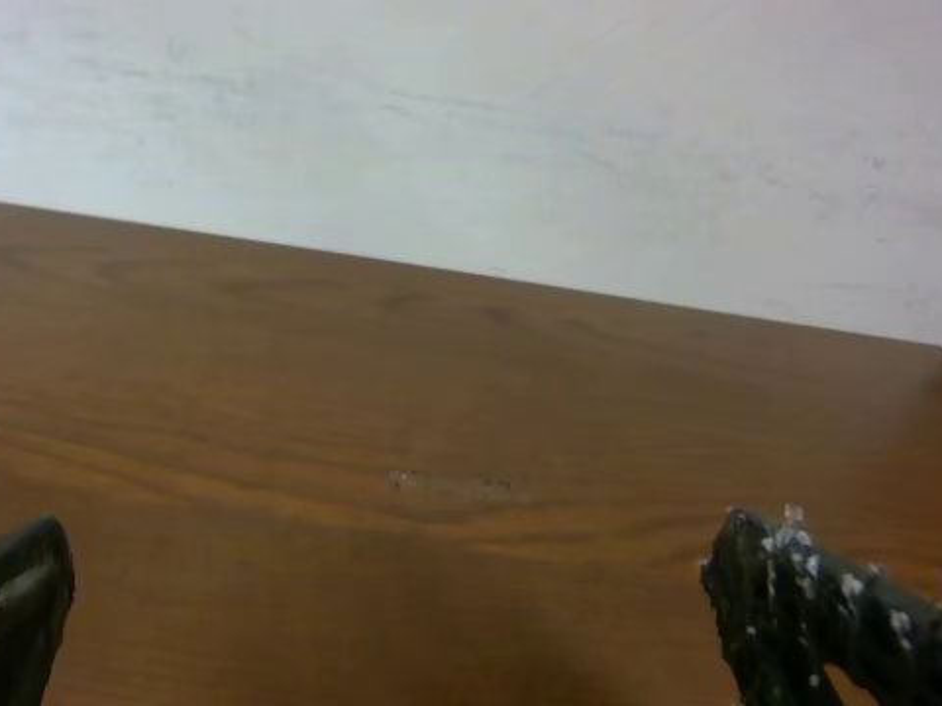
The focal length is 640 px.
Q1. How far is the wooden side board at (387, 469) from where the fingertips are (metres)? Roughly is fine.
A1. around 0.27 m

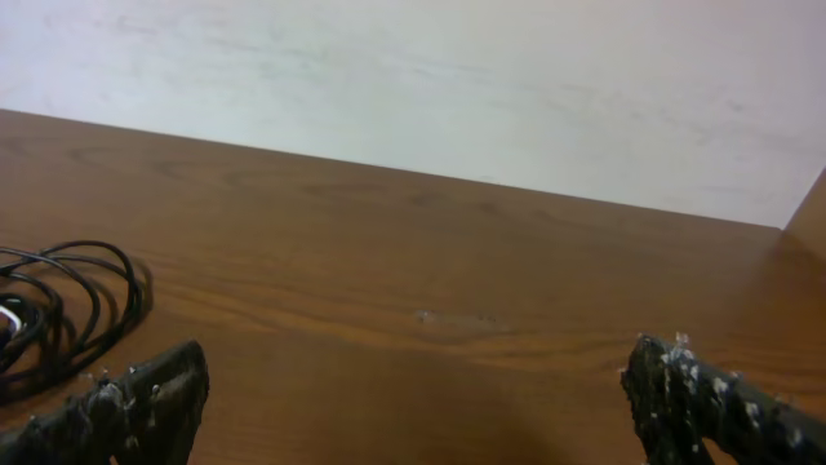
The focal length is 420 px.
Q2. How far is the wooden side board at (414, 309) from where the fingertips are (metres)? Roughly is fine.
A2. around 0.27 m

